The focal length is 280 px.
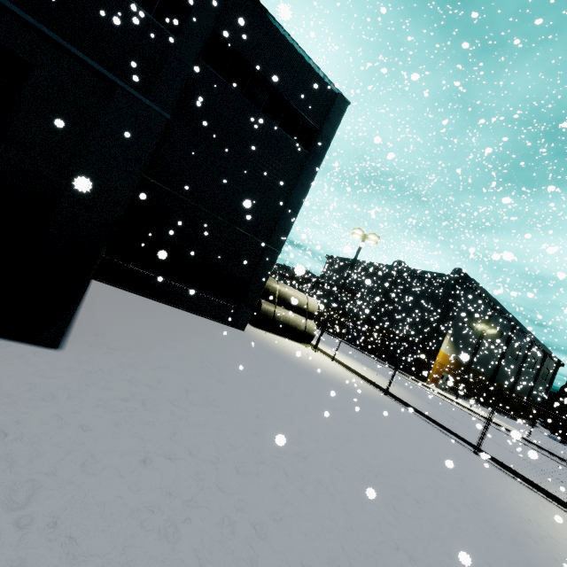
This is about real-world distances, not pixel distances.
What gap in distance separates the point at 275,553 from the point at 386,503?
10.2ft

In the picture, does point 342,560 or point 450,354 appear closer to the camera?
point 342,560

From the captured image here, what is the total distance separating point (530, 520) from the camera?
7.82m

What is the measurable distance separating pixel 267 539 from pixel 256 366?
7172mm

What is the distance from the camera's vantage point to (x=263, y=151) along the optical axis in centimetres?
1526

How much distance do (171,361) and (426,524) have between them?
6.49 m

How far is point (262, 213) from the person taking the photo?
1591 cm

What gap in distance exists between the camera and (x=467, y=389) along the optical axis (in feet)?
150

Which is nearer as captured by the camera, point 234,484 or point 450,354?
point 234,484

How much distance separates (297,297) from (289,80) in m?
14.0

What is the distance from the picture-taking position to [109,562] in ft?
8.11

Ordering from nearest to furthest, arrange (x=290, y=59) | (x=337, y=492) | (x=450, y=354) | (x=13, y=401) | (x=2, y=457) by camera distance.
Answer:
(x=2, y=457) < (x=13, y=401) < (x=337, y=492) < (x=290, y=59) < (x=450, y=354)

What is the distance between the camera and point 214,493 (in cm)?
373

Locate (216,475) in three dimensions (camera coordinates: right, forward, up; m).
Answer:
(-0.96, 4.07, -2.76)

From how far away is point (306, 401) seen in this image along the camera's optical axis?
912 centimetres

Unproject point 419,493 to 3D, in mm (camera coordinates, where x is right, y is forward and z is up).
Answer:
(3064, 6387, -4740)

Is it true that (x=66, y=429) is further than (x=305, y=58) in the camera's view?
No

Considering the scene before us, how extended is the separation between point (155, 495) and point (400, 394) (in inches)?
725

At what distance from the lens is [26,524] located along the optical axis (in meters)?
2.47

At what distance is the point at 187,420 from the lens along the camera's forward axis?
5.11 metres

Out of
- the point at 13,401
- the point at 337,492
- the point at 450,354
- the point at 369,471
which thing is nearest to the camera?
the point at 13,401

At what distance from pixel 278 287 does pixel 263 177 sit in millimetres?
8508

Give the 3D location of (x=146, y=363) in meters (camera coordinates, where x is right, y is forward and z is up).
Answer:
(-3.19, 6.61, -1.87)
